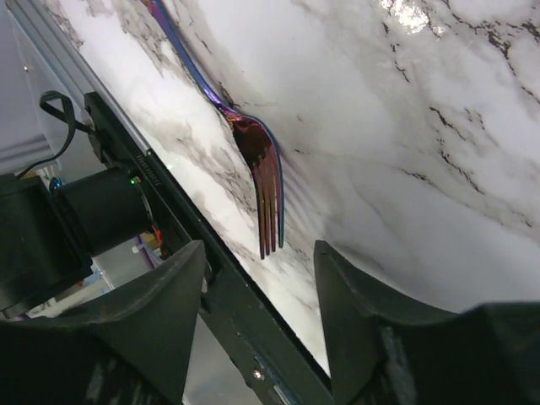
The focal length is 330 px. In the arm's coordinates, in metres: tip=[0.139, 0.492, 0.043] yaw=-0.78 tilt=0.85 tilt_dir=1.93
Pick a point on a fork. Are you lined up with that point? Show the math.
Fork: pixel (256, 141)
Where the gripper would land, going straight down: (297, 224)
Gap right in the image ≈ -0.025 m
Gap up in the image ≈ 0.038 m
Image right, in the arm's axes = (cos(yaw), sin(yaw)) = (cos(-0.78), sin(-0.78)) = (0.711, -0.703)
Image up, in the arm's axes = (-sin(yaw), cos(yaw)) = (0.703, 0.711)
Move = gap right · image right + gap up · image up = -0.025 · (0.711, -0.703) + 0.038 · (0.703, 0.711) = (0.009, 0.045) m
New position = tip + move = (0.139, 0.492) + (0.009, 0.045) = (0.148, 0.537) m
Distance to move = √(0.009² + 0.045²) = 0.046 m
Lined up (within 0.02 m)? 0.046 ≥ 0.02, so no
